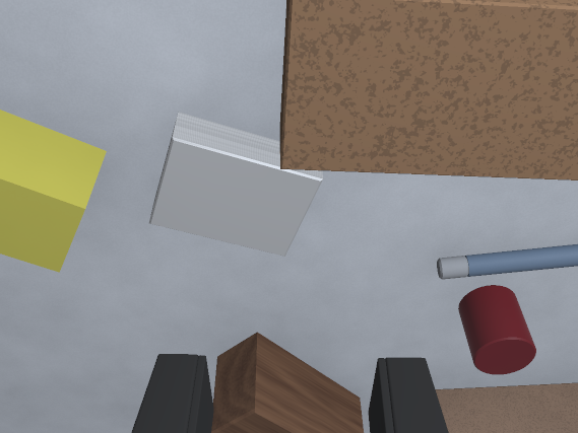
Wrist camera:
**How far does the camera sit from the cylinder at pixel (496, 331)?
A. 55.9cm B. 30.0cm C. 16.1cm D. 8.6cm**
B.

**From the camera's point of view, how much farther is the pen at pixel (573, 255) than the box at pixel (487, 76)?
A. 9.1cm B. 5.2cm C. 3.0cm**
A.

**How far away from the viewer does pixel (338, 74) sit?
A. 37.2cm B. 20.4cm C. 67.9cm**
B.

